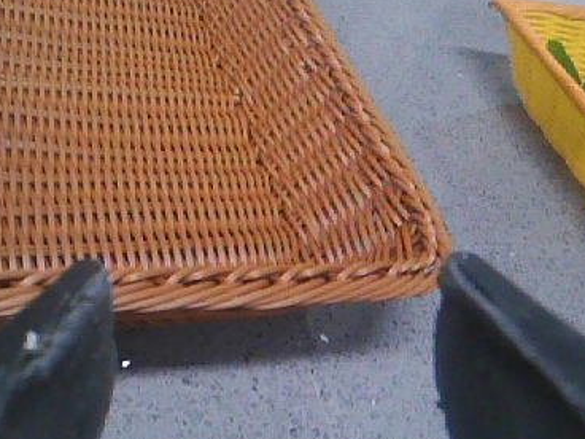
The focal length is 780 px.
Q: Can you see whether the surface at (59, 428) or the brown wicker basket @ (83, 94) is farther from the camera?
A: The brown wicker basket @ (83, 94).
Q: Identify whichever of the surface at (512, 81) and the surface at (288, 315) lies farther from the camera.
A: The surface at (512, 81).
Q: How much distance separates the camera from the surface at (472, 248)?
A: About 44.5 centimeters.
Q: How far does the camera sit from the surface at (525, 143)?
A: About 55.0 centimeters.
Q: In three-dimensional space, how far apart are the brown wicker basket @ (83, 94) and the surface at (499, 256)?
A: About 24.4 centimeters.
